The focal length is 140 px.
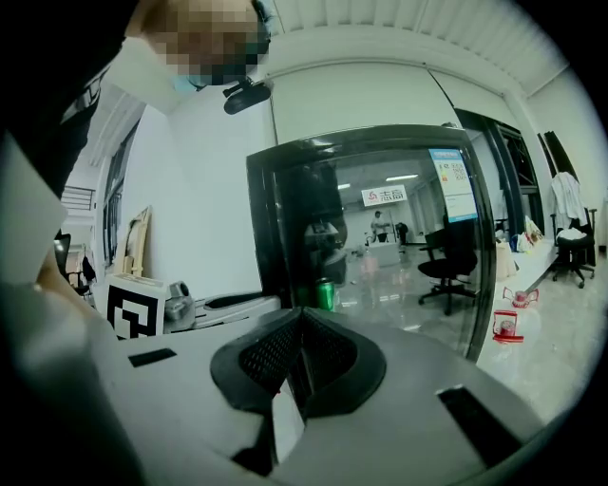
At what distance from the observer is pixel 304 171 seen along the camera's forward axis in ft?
0.625

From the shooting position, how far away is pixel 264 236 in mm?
198

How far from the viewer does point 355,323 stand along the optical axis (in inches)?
3.16

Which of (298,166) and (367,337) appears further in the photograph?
(298,166)

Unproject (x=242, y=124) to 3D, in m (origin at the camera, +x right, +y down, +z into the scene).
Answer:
(-0.467, -0.872, 0.853)

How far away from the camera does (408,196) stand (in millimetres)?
165

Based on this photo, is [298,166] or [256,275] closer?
[298,166]

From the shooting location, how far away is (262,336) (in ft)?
0.223

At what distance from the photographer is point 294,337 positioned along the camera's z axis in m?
0.090

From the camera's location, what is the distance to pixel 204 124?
911mm

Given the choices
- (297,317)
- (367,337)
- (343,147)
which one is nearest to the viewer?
(367,337)

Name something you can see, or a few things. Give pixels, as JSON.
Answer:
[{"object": "green can", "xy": [327, 294]}]

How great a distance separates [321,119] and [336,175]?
1.105 m

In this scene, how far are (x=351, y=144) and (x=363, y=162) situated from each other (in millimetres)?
32

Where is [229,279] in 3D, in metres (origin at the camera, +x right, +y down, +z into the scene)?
(-0.498, 0.256, 0.865)

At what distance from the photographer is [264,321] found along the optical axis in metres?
0.087

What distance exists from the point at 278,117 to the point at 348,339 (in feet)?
4.630

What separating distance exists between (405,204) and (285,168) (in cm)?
17.4
